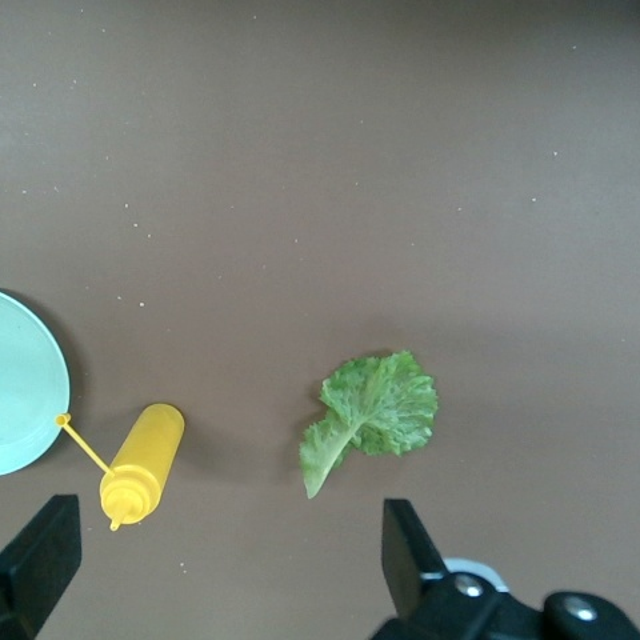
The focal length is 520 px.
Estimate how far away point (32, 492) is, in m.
0.549
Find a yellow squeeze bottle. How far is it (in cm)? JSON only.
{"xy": [135, 479], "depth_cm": 38.9}
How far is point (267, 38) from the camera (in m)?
0.460
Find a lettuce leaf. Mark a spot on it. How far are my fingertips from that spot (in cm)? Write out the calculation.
Where the fingertips would meet: at (236, 510), depth ≈ 16.4 cm
Lettuce leaf: at (380, 400), depth ≈ 51.6 cm
Ahead = object depth - fingertip depth = 51.6 - 16.4 = 35.2 cm
Right of the fingertips ≈ 12.1 cm
Down from the fingertips ≈ 1.9 cm
Total distance = √(ahead² + right² + down²) = √(35.2² + 12.1² + 1.9²) = 37.3 cm
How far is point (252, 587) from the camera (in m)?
0.576
